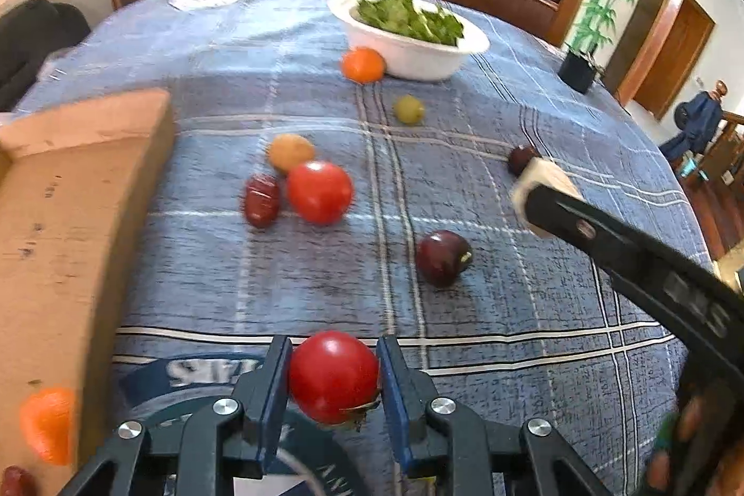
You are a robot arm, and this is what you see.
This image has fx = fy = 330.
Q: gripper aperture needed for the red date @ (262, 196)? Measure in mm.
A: roughly 19 mm
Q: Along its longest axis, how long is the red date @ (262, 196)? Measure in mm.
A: roughly 29 mm
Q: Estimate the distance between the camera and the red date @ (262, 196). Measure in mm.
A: roughly 160 mm
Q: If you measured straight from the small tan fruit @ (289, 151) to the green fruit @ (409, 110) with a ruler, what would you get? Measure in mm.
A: roughly 103 mm
